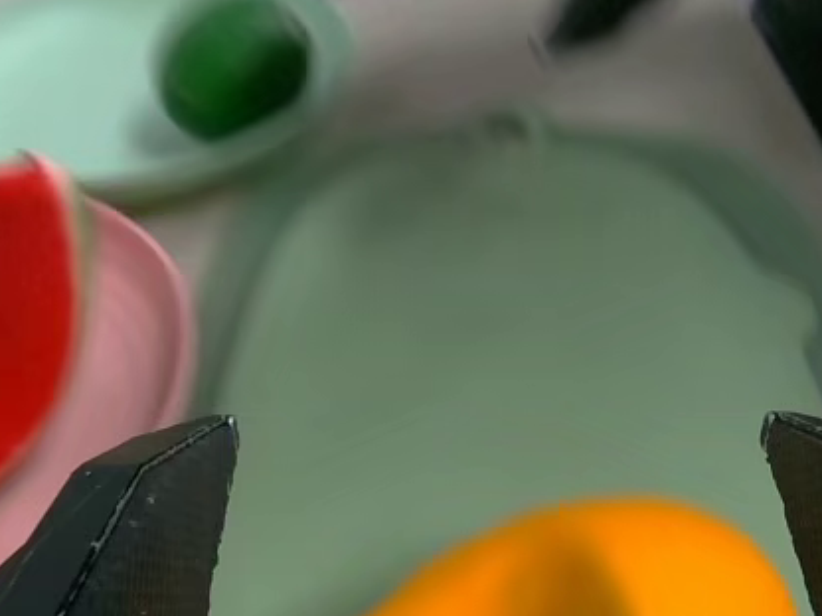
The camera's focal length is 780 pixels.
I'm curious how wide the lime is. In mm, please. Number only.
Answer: 62
